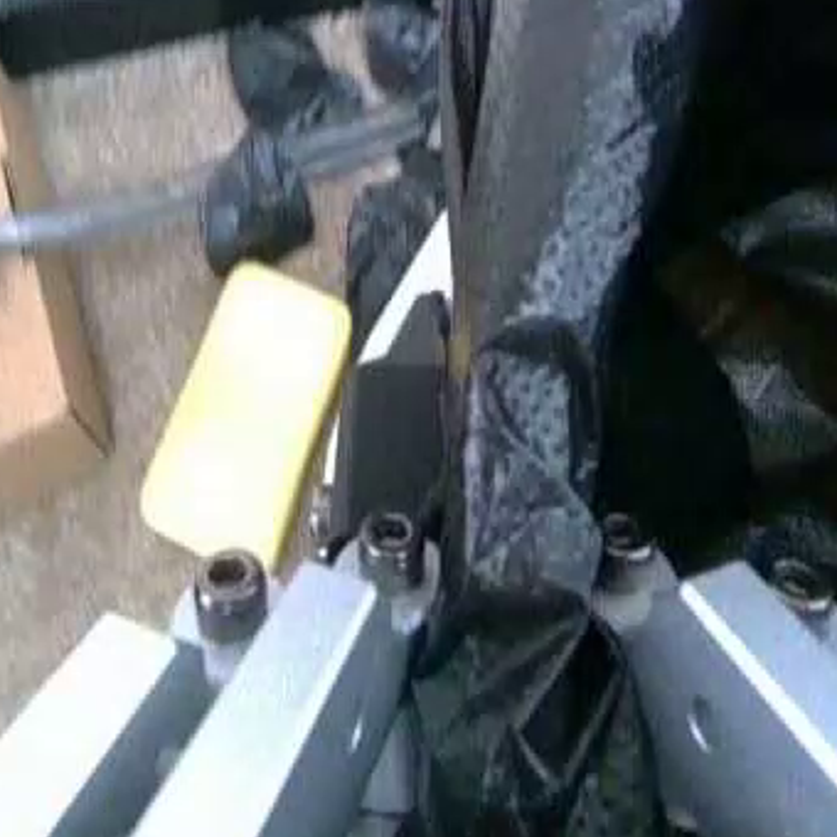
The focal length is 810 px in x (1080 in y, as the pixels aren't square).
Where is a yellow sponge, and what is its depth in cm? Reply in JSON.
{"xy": [230, 464], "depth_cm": 38.4}
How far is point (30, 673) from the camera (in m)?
0.373
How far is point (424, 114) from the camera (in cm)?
46.0
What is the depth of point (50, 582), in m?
0.389
